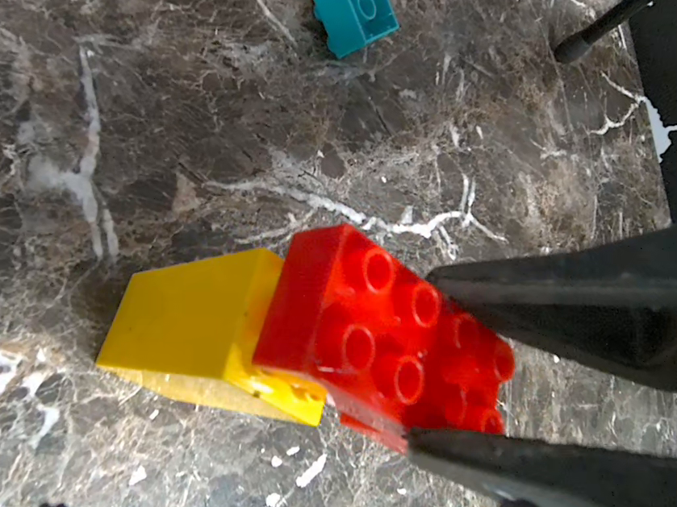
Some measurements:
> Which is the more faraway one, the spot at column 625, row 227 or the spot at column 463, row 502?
the spot at column 625, row 227
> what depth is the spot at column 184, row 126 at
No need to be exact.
about 21 centimetres
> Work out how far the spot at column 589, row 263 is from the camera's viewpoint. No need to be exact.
about 13 centimetres
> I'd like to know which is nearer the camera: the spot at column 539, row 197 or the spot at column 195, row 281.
the spot at column 195, row 281
